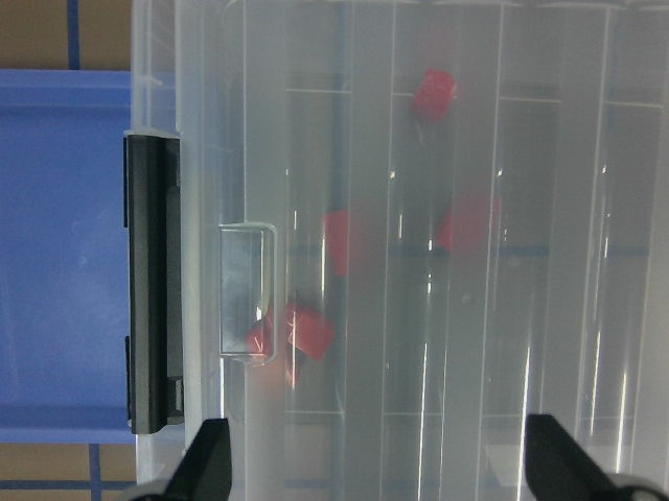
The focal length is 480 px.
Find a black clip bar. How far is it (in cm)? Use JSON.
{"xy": [152, 283], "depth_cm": 28.0}
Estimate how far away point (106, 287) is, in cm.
45.5
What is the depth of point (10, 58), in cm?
42.9
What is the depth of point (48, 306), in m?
0.455
